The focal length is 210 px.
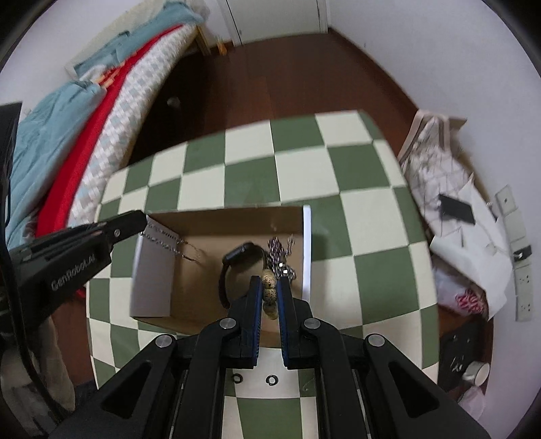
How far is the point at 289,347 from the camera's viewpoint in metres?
0.071

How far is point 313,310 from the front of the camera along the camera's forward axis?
0.704 ft

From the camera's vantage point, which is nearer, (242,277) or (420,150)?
(242,277)

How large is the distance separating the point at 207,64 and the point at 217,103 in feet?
2.590

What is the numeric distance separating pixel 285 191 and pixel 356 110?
93.2 centimetres

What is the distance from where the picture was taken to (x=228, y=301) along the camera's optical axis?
231 mm

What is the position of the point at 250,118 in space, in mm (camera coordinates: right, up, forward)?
(-99, 573, 969)

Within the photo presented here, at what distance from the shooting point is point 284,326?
84mm

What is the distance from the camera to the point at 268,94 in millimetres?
1018

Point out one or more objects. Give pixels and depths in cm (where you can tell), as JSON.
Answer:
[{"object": "black smartwatch", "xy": [238, 255], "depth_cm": 22.3}, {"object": "thin silver necklace", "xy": [174, 250]}, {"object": "green-and-cream checkered table", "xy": [304, 176], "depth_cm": 27.2}, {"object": "open cardboard box", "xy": [189, 287], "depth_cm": 24.7}, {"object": "sparkly silver chain", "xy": [281, 256]}, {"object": "tan wooden bead bracelet", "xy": [268, 293]}]

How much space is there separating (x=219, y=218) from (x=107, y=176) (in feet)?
1.450

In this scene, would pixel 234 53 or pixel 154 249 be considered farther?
pixel 234 53

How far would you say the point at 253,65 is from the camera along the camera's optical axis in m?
1.196

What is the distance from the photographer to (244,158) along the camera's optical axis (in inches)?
11.82

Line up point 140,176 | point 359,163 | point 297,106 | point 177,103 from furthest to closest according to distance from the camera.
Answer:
1. point 177,103
2. point 297,106
3. point 140,176
4. point 359,163

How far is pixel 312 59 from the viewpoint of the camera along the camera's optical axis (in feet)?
3.653

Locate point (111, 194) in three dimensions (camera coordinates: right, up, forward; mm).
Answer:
(-338, 74, 348)

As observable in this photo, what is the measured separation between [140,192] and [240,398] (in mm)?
365
